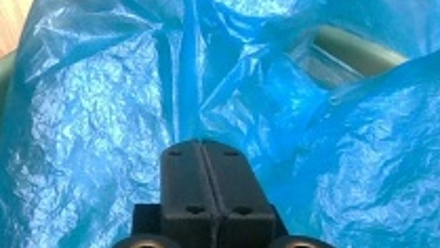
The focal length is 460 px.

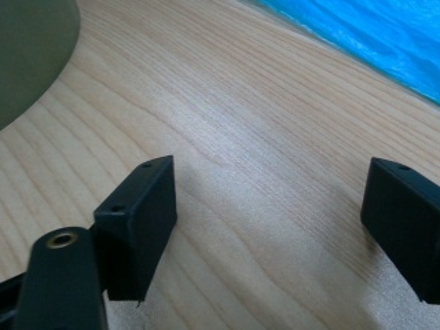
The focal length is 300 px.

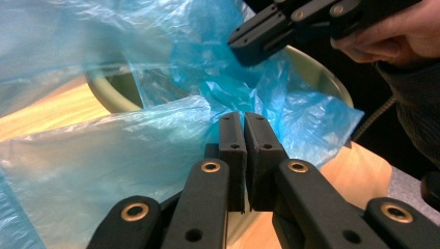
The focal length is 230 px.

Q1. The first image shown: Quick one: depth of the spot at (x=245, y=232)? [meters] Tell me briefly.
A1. 0.08 m from the camera.

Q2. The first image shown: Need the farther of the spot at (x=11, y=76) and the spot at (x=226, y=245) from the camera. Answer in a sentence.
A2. That's the spot at (x=11, y=76).

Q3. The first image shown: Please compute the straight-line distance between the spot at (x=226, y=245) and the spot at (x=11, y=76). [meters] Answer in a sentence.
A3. My estimate is 0.11 m.

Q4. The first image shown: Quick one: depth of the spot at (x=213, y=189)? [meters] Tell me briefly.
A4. Around 0.09 m.

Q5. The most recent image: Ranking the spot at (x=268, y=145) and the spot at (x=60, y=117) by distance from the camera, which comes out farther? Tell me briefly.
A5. The spot at (x=60, y=117), by depth.

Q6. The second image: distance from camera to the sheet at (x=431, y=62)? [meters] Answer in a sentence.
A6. It's about 0.14 m away.

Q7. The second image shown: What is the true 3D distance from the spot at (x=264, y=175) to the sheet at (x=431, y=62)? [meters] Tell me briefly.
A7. Around 0.10 m, point to point.

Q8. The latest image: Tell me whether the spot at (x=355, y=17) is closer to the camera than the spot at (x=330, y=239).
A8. No

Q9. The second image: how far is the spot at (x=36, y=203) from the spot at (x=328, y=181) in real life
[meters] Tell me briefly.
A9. 0.11 m or so.

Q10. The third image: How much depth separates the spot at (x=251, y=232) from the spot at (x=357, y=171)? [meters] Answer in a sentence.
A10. Depth difference is 0.12 m.

